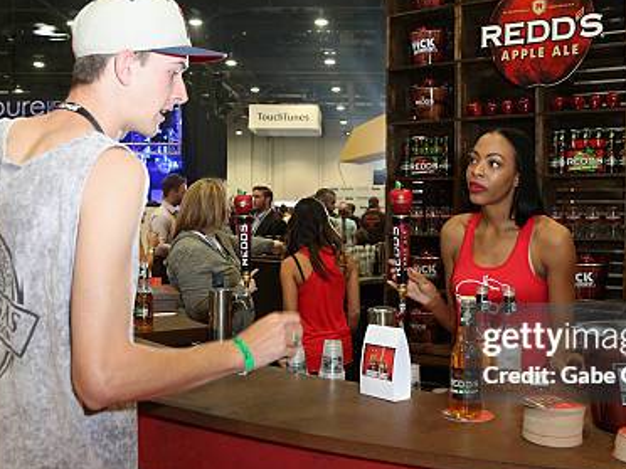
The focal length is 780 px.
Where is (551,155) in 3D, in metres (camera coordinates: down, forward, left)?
(-0.44, 4.25, -1.32)

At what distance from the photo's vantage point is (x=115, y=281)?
120 cm

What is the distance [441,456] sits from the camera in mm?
1508

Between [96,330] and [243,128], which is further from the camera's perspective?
[243,128]

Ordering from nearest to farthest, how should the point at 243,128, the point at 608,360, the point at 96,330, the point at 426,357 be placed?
1. the point at 96,330
2. the point at 608,360
3. the point at 426,357
4. the point at 243,128

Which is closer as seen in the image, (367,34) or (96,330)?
(96,330)

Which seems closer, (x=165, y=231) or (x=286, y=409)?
(x=286, y=409)

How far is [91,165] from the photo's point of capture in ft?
4.03

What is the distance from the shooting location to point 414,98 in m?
4.68

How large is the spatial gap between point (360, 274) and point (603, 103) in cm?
336

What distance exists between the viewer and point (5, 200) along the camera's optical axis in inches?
50.8

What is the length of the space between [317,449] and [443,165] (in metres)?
3.16

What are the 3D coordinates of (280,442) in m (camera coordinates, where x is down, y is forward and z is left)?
(0.47, 1.76, 0.07)

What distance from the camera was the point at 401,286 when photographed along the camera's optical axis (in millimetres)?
2233

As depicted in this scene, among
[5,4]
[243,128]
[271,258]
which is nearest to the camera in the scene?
[271,258]

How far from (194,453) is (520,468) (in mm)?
880

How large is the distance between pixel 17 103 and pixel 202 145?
2.97 m

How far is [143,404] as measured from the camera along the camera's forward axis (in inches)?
81.9

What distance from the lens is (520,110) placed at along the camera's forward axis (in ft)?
14.0

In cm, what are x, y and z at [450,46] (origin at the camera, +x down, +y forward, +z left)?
(-111, 458, -81)

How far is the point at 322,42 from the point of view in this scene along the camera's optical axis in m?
13.2

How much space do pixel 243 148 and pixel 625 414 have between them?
19.7m

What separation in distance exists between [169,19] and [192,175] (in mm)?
11591
